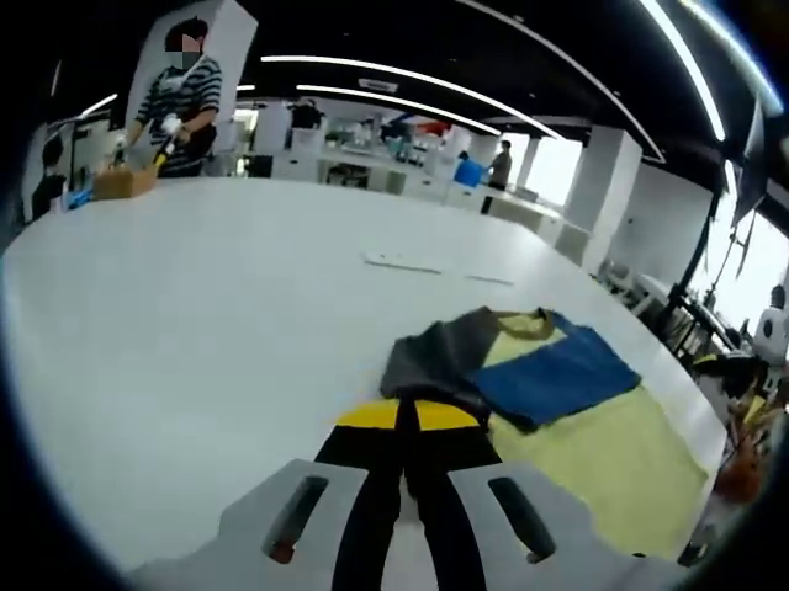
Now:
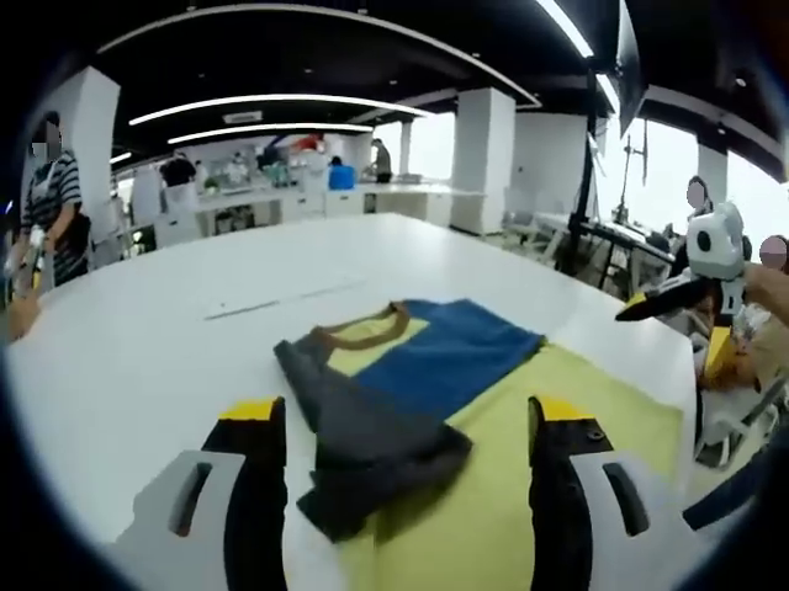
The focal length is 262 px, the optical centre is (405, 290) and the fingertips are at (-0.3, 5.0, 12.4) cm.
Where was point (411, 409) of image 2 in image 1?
[543, 400]
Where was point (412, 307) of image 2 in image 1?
[554, 318]
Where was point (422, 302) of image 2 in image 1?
[561, 317]
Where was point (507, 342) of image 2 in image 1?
[616, 373]
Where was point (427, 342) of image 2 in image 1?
[564, 351]
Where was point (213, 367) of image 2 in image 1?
[379, 311]
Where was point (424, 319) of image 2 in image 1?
[563, 331]
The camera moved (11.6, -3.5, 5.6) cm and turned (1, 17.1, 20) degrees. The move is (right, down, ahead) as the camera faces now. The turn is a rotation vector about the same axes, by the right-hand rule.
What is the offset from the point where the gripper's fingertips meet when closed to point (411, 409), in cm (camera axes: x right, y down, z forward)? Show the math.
In image 1: (543, 400)
Lens distortion: too large to triangulate
Depth ~ 21.6 cm
Right of the camera ~ 0.5 cm
Down from the camera ~ 10.6 cm
From the fingertips = (right, down, depth) - fingertips = (0.5, 10.6, 21.6) - (-0.3, 5.0, 12.4) = (0.8, 5.6, 9.2) cm
Between the fingers? no
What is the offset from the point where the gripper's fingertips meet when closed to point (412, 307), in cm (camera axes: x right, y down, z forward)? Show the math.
In image 1: (554, 318)
Lens distortion: too large to triangulate
Depth ~ 37.3 cm
Right of the camera = (x - centre x) * depth / focal length = (412 - 405) * 37.3 / 262 = 1.0 cm
Down from the camera = (y - centre y) * depth / focal length = (307 - 290) * 37.3 / 262 = 2.4 cm
From the fingertips = (right, down, depth) - fingertips = (1.0, 2.4, 37.3) - (-0.3, 5.0, 12.4) = (1.3, -2.6, 24.9) cm
Between the fingers? no
